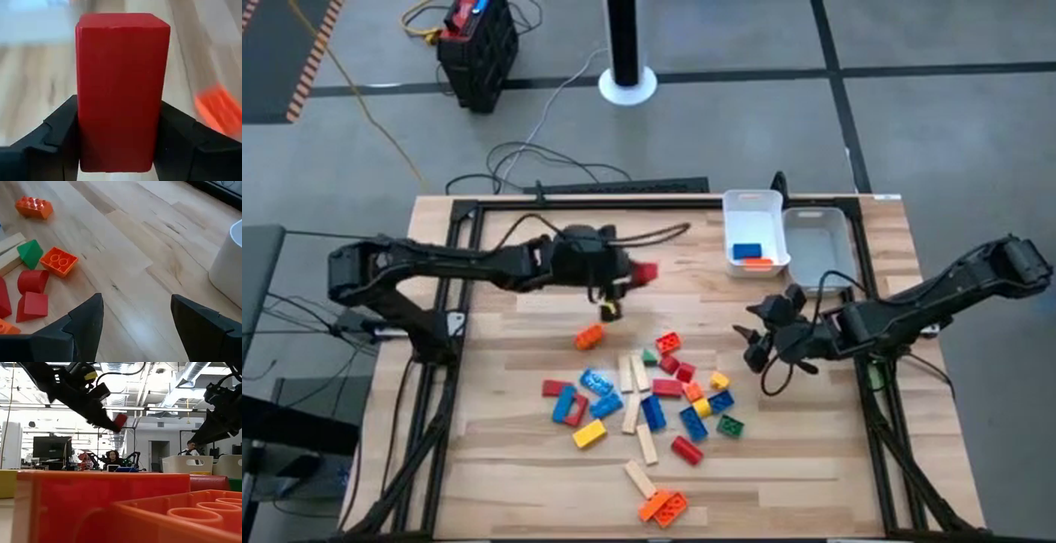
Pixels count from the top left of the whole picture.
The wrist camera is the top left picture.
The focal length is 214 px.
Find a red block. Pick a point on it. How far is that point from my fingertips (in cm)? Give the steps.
Where the fingertips would meet: pixel (111, 105), depth: about 11.0 cm
Red block: pixel (119, 90), depth: about 7.4 cm
Ahead = object depth - fingertip depth = 7.4 - 11.0 = -3.6 cm
Right of the fingertips: about 0.0 cm
Down from the fingertips: about -1.1 cm
Total distance = sqrt(ahead^2 + right^2 + down^2) = sqrt((-3.6)^2 + 0.0^2 + (-1.1)^2) = 3.8 cm
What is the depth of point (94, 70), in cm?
7.3
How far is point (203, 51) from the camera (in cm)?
28.2
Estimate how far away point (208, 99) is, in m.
0.222
